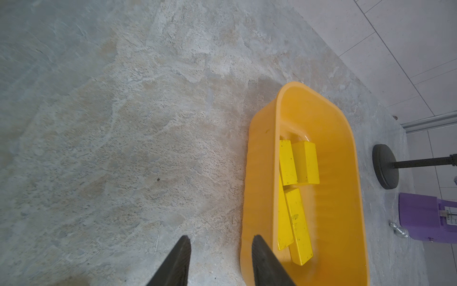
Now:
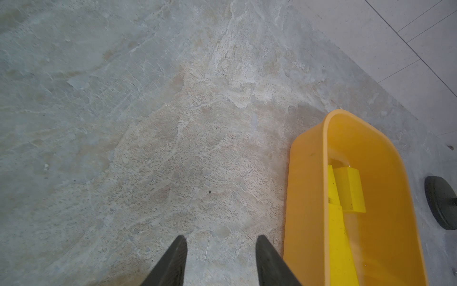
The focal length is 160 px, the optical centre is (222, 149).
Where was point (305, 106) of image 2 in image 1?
[266, 80]
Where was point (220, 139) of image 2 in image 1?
[169, 119]
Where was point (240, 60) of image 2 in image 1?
[192, 25]
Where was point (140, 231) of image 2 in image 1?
[68, 233]
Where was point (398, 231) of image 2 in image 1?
[345, 196]
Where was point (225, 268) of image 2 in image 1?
hidden
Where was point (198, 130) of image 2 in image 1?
[140, 110]
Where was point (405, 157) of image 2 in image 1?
[358, 128]
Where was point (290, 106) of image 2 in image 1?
[250, 81]
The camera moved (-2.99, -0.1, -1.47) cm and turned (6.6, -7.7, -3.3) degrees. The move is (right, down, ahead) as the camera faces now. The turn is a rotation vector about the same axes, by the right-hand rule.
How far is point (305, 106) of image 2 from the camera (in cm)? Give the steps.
Same point in image 1: (266, 80)
Lens distortion: small, but non-square pixels can throw off triangulation
Depth by eye ≈ 27.4 cm
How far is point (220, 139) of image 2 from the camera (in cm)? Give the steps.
Same point in image 1: (169, 119)
Lens distortion: small
Corrected for the turn = (169, 119) rotated by (-6.6, 7.7, 3.3) degrees = (194, 136)
Disparity in x = 194 - 220 = -26 px
Pixels from centre = 194 - 222 = -28 px
Depth = (focal length · move right - pixels from centre · move ahead) / disparity = (160 · (-2.99) - (-28) · (-1.47)) / (-26) = (-478.4 - 41.16) / (-26) = -519.56 / (-26) = 20.0 cm
